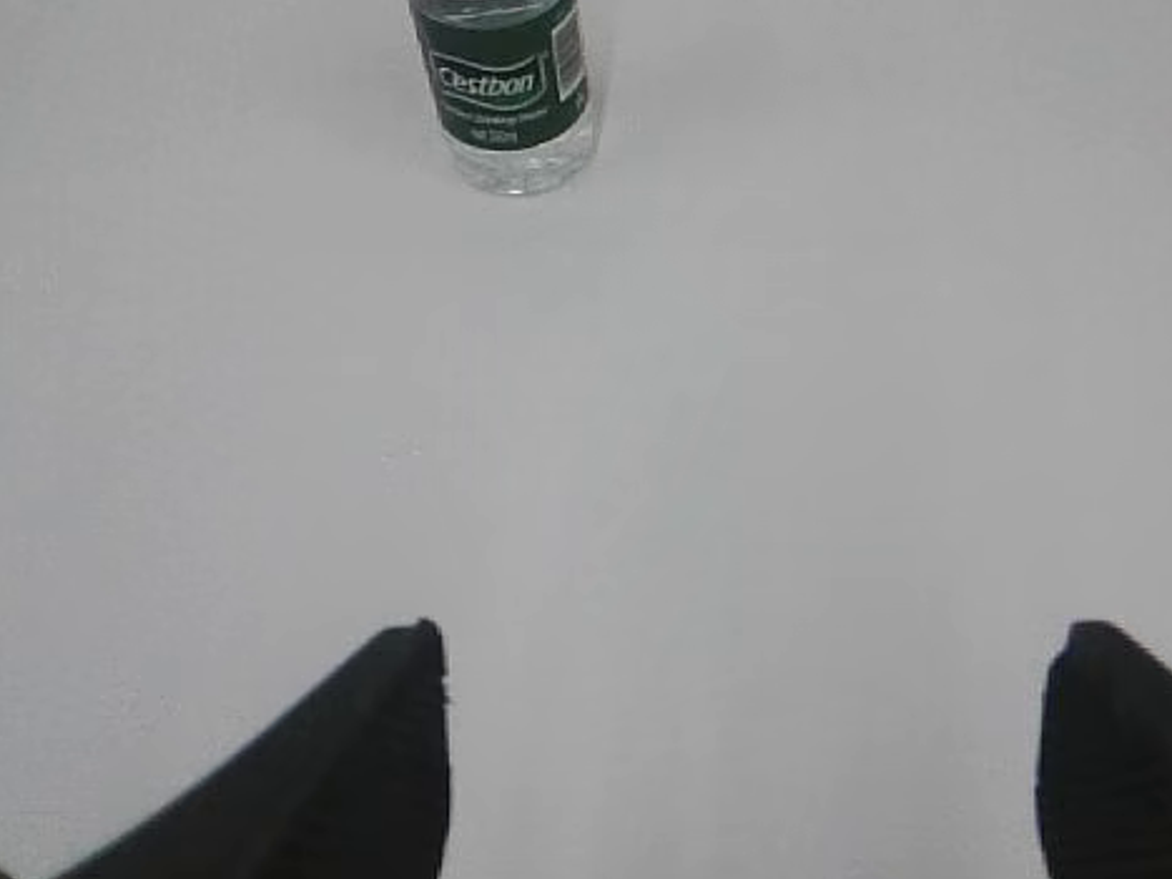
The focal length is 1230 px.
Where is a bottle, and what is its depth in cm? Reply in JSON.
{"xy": [495, 41], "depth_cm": 41.3}
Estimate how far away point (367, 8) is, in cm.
53.5
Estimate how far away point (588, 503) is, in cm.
38.3
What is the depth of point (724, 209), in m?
0.462
